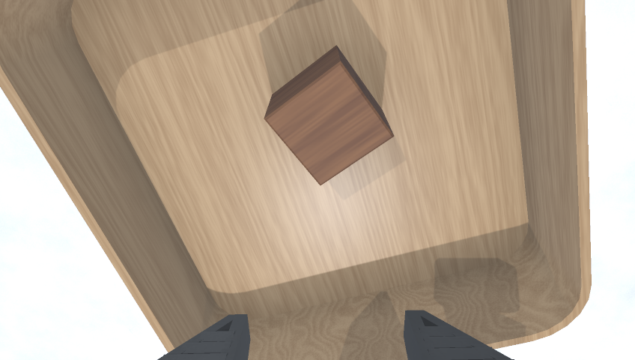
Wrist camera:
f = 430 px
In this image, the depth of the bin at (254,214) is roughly 33.5 cm.
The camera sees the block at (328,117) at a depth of 24.4 cm.
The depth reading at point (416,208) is 33.2 cm.
